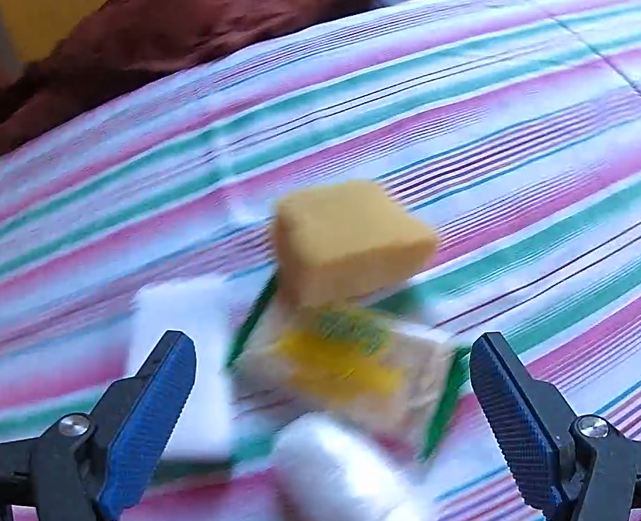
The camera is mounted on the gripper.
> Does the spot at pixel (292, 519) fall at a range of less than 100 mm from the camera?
No
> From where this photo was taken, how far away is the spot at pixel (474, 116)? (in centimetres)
28.4 cm
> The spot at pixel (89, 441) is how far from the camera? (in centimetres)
7.3 cm
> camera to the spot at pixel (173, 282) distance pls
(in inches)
10.3 in
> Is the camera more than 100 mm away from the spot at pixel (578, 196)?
Yes
